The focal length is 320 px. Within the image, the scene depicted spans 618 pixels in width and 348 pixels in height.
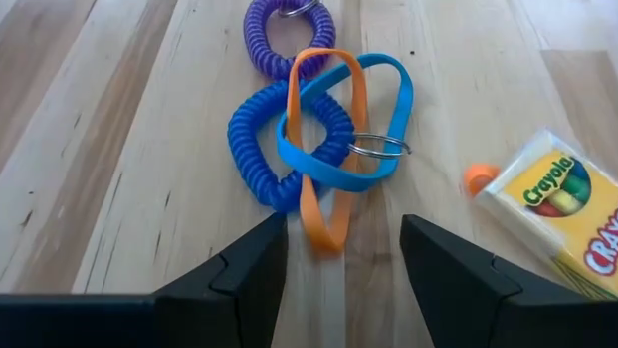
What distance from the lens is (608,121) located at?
130 mm

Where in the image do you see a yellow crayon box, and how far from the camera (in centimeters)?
(564,210), 9.5 centimeters

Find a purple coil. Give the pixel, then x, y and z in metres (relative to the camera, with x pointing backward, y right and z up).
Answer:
[291, 40], at (-0.154, -0.009, 0.064)

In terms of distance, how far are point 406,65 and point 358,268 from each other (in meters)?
0.10

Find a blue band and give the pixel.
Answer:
(388,125)

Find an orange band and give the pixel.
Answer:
[324,210]

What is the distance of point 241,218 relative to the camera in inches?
4.48

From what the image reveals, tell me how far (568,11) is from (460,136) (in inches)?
4.20

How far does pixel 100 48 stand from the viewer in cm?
15.6

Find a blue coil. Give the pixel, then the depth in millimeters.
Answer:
(260, 145), 128 millimeters

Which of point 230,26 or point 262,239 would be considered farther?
point 230,26

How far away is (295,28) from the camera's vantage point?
0.519 feet

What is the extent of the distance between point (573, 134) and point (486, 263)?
9.7cm

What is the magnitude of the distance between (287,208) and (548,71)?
135 millimetres

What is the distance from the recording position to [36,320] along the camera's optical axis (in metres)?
0.04

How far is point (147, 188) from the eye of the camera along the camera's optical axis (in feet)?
0.39

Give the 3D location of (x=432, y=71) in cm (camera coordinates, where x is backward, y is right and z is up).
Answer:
(-14.5, 5.6, 4.7)

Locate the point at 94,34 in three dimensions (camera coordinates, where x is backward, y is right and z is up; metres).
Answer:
(-0.161, -0.107, 0.069)

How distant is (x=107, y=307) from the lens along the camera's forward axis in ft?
0.11

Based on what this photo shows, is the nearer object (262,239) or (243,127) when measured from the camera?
(262,239)

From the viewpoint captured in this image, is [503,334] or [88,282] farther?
[88,282]

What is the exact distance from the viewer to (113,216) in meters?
0.12
